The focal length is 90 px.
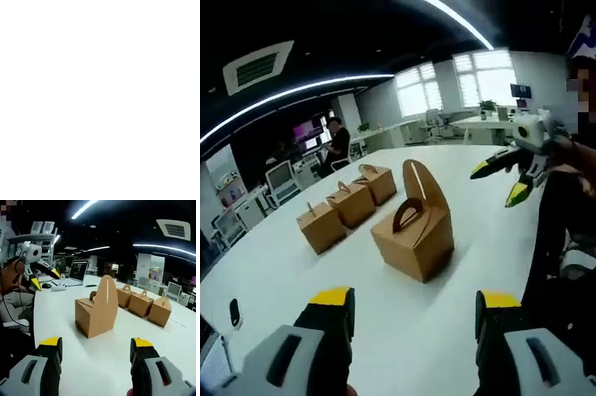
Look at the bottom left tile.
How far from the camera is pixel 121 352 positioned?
0.185m

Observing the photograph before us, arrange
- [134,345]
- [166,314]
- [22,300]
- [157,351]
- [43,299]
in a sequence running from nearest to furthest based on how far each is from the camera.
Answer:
[134,345]
[157,351]
[166,314]
[43,299]
[22,300]

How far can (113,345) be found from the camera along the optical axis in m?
0.206

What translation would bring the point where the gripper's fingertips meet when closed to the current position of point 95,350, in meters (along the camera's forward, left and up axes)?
(0.059, 0.014, -0.074)

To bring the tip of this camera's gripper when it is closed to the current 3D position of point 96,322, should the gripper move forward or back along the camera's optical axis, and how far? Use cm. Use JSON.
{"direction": "forward", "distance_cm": 8.7}

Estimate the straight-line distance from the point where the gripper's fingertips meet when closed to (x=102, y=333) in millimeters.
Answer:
133

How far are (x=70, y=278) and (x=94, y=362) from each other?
102.7 cm

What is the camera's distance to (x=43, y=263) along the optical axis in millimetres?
277

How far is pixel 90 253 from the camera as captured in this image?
5.381 m

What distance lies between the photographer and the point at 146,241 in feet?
8.904

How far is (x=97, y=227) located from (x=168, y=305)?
3601 mm

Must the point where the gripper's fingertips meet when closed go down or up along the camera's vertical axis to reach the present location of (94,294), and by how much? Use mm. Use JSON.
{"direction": "up", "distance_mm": 67}

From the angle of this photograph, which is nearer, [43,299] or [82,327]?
[82,327]

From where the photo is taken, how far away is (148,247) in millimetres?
3543

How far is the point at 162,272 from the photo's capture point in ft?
9.767

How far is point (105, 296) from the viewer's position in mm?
207

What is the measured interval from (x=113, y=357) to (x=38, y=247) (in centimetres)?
40.9

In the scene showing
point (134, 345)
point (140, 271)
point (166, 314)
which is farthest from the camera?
point (140, 271)

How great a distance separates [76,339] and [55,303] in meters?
0.267

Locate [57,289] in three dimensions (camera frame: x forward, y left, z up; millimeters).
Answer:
(583, 302, 62)

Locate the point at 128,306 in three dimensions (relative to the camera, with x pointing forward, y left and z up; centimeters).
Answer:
(42.1, -15.8, -4.3)

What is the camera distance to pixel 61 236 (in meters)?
3.361

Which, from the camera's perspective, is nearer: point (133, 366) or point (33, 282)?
point (133, 366)

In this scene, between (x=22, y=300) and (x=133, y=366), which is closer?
(x=133, y=366)

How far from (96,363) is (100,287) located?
17.4cm

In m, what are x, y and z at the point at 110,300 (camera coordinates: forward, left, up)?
(0.222, -0.033, -0.007)

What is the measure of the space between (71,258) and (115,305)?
6261 millimetres
